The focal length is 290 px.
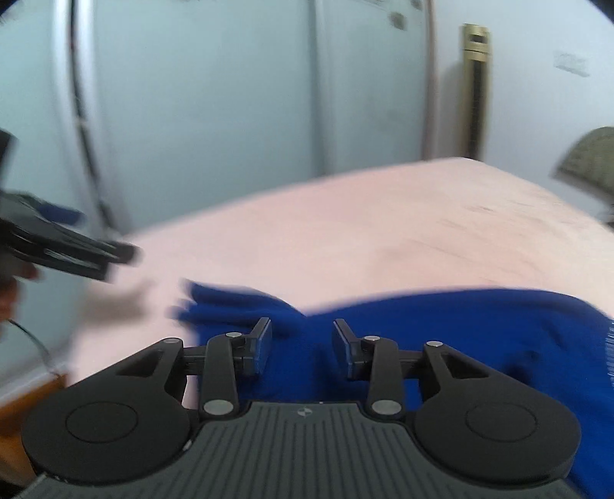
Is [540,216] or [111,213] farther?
[111,213]

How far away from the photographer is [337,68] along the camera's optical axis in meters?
0.819

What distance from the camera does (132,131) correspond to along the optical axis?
1.816ft

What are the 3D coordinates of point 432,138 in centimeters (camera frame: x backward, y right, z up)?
(-136.1, 70.8, 65.1)

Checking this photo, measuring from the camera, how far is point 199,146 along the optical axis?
689 mm

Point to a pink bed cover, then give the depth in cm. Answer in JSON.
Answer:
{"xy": [345, 230], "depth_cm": 39.9}

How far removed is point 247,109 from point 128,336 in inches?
27.13

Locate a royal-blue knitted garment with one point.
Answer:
(441,322)

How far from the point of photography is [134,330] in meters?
0.259

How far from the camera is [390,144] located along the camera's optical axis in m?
1.184

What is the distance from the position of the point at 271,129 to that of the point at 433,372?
85.4 cm

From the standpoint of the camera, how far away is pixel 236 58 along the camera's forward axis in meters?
0.630

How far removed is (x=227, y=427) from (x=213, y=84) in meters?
0.790

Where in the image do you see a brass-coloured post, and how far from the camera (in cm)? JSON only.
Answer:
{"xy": [476, 88], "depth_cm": 86.3}

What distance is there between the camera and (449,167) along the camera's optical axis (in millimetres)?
627

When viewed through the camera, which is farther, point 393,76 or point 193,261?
point 393,76

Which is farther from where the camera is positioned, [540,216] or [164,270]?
[540,216]

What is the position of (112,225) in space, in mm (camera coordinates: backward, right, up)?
(-610, -485, 80)

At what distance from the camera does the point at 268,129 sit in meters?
0.799

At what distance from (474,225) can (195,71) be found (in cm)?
71.7
